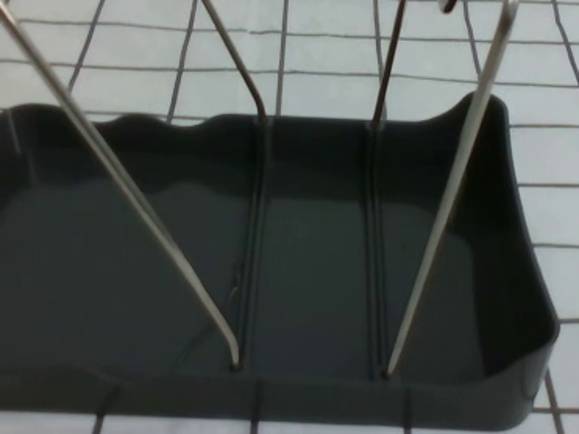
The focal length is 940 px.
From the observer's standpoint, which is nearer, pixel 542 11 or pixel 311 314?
pixel 311 314

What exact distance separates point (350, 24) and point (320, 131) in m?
0.13

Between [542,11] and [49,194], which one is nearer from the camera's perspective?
[49,194]

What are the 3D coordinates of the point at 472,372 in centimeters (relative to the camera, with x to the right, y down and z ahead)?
(6.3, 5.3, 32.2)

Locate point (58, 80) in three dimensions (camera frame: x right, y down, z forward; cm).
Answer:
(-10.8, -6.4, 45.1)

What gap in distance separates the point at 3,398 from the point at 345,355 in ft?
0.37

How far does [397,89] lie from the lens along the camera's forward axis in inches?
18.19

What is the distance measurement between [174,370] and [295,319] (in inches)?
1.88

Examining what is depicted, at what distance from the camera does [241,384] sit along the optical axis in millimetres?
292

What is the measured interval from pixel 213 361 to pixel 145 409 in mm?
34

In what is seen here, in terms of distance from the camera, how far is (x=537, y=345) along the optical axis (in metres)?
0.31

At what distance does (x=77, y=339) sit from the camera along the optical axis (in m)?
0.34

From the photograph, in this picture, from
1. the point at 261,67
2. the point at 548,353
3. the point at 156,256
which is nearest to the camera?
the point at 548,353

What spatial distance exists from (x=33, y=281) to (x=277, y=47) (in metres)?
0.20

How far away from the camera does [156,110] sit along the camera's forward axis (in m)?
0.45

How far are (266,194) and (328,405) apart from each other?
4.84 inches

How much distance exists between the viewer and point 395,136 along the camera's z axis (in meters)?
0.40

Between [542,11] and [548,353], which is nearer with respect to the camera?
[548,353]

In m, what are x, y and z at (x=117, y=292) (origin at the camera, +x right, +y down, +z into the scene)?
(-0.064, 0.028, 0.355)

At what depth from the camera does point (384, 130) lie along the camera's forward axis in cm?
39.7

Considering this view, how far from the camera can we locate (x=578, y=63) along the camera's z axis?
482mm

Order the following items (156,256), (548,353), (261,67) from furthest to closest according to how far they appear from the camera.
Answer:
(261,67), (156,256), (548,353)

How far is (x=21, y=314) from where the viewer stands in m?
0.34
